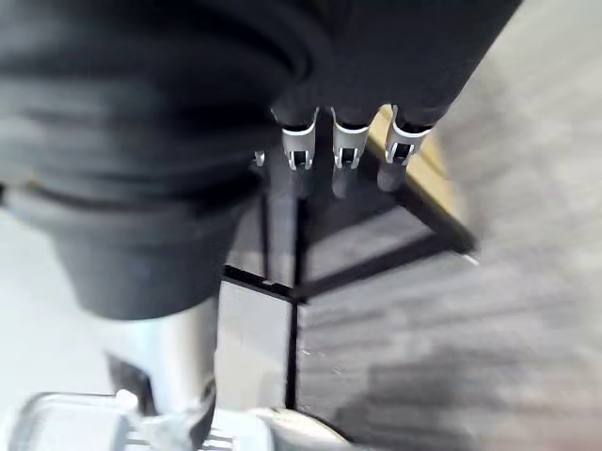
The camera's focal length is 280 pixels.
1. i need the depth for point <22, 436>
[cm]
25.2 cm
2. Quick one: depth of point <124, 352>? [cm]
9.8 cm
3. Find the depth of point <245, 61>. [cm]
5.0 cm
